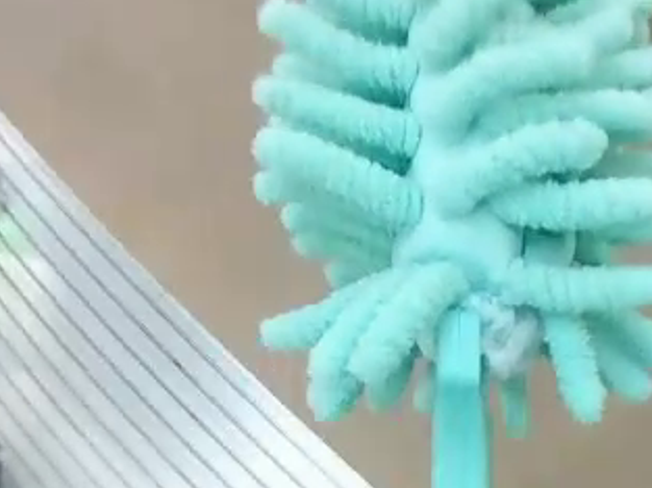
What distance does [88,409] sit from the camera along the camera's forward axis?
34.91 inches

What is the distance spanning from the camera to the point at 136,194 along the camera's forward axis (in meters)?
0.782

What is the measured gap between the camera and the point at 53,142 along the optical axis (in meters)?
0.828

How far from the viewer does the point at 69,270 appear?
940 mm

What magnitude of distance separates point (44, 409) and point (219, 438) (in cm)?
24.9

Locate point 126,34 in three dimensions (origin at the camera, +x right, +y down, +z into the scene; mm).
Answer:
(-235, -244, 838)

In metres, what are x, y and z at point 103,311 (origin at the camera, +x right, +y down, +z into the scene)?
(-0.279, 0.077, 0.913)

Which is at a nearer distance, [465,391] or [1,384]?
[465,391]

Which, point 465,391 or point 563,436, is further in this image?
point 563,436

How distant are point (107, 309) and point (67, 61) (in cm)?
30.3

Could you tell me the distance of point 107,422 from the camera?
87.6 cm

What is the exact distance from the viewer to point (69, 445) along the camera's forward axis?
88.3 centimetres

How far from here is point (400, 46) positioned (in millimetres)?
131

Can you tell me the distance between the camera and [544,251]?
121mm

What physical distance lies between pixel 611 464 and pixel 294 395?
0.295 m

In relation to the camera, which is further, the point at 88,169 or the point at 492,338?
the point at 88,169

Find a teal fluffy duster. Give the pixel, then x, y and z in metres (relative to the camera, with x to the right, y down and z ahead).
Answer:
[457, 111], at (0.020, -0.021, 0.119)

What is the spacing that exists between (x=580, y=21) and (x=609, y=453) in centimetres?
57.0
